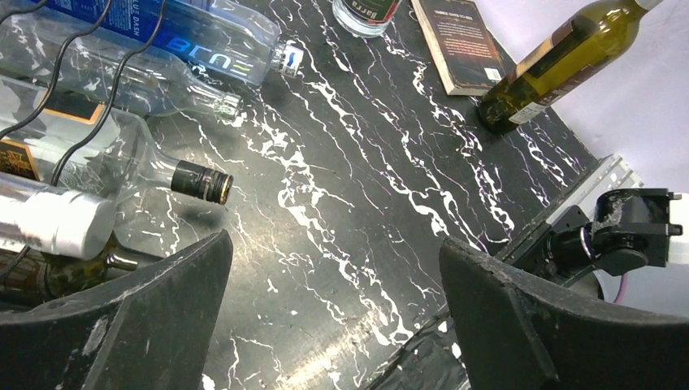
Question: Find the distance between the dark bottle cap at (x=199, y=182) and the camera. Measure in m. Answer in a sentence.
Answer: The estimated depth of the dark bottle cap at (x=199, y=182) from the camera is 0.305 metres.

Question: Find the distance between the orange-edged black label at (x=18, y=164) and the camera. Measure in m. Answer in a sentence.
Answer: The estimated depth of the orange-edged black label at (x=18, y=164) from the camera is 0.270 metres.

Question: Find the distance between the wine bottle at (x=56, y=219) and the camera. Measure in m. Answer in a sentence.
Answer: The estimated depth of the wine bottle at (x=56, y=219) from the camera is 0.165 metres.

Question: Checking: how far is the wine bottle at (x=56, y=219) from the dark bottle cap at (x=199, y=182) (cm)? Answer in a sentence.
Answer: The straight-line distance between the wine bottle at (x=56, y=219) and the dark bottle cap at (x=199, y=182) is 14.2 centimetres.

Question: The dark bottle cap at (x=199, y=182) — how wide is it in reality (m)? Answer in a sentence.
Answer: A grasp on the dark bottle cap at (x=199, y=182) requires a jaw opening of about 0.027 metres.

